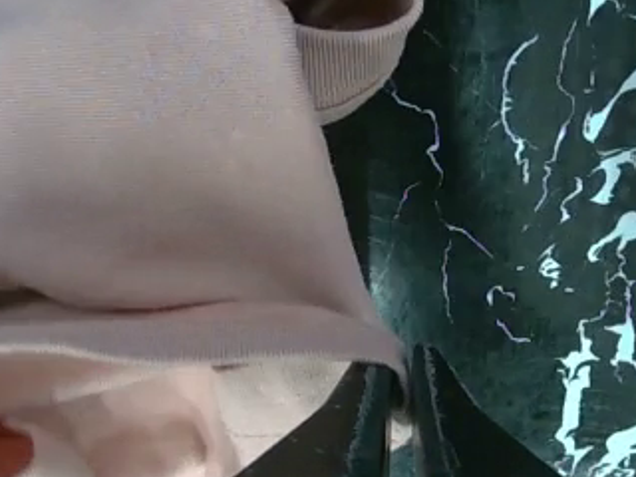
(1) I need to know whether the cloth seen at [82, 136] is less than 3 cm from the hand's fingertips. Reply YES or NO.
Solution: NO
